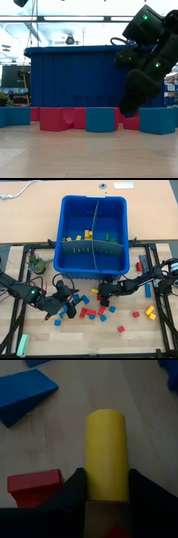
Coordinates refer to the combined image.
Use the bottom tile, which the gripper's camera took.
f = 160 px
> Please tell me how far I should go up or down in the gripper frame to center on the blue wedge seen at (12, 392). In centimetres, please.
5.4 up
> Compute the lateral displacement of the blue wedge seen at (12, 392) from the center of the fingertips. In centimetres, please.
7.1 left
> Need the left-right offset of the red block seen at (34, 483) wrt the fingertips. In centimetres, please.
4.0 left
